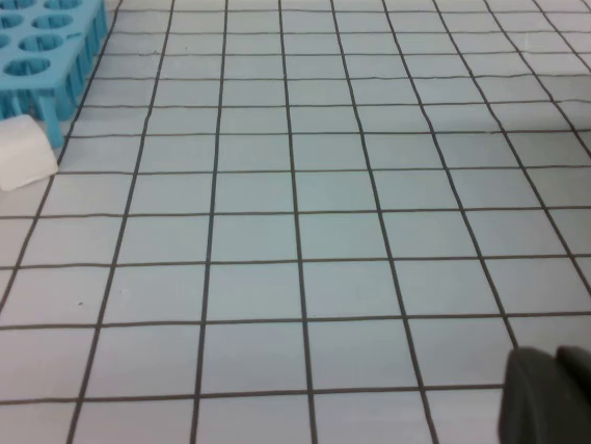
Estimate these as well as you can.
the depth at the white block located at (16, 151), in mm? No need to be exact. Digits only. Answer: 359
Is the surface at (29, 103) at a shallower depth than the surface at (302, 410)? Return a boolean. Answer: False
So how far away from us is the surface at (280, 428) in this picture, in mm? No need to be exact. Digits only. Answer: 266
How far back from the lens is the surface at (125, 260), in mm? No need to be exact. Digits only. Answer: 333
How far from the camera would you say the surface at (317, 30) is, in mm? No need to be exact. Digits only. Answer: 549
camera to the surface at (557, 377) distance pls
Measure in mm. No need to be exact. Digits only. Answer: 98
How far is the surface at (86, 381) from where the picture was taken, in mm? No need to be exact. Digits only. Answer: 278
